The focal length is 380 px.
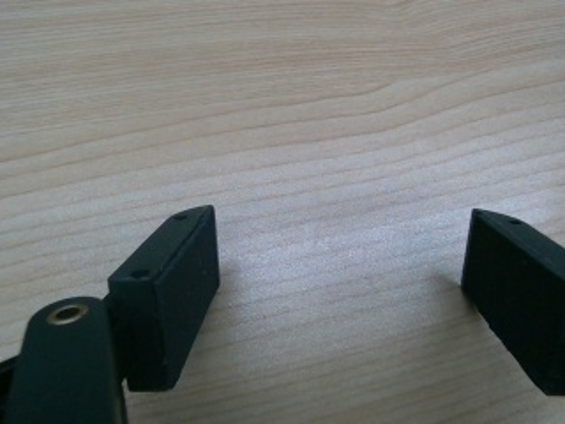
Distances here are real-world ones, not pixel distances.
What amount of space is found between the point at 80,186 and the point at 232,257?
0.056 meters

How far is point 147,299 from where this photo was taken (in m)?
0.064

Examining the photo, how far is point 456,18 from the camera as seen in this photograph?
0.162m

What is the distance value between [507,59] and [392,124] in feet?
0.204

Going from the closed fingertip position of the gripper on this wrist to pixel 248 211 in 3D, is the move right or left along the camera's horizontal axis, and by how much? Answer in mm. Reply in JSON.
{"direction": "left", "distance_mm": 27}

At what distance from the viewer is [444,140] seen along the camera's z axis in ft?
0.426

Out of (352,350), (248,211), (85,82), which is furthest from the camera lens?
(85,82)

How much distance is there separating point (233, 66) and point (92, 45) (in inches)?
2.32

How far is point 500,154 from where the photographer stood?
126 millimetres

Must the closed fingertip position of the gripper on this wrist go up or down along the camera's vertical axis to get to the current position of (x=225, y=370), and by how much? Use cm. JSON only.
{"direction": "down", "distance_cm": 3.2}

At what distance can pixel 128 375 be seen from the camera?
0.069 meters

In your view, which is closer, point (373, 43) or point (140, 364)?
point (140, 364)

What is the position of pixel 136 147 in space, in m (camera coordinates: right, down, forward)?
(-0.049, -0.022, 0.132)

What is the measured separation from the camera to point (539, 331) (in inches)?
2.62

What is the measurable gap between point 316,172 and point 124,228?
0.062m

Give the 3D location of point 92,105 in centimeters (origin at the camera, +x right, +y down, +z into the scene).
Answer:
(-6.8, -3.9, 14.2)

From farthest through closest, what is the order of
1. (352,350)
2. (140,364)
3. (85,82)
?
(85,82), (352,350), (140,364)

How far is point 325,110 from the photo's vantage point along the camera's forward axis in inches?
5.42

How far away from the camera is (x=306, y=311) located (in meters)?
0.103

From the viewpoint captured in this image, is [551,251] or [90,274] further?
[90,274]

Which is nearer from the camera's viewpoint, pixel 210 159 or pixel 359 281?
pixel 359 281

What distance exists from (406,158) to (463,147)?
0.82 inches

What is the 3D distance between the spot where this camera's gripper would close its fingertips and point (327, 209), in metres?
0.010

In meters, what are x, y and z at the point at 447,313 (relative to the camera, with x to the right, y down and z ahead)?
(0.045, 0.028, 0.101)

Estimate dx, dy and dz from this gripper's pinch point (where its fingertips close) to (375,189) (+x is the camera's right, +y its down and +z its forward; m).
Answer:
(0.013, -0.015, 0.008)

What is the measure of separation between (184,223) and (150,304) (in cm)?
2.3

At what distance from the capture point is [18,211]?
12.1cm
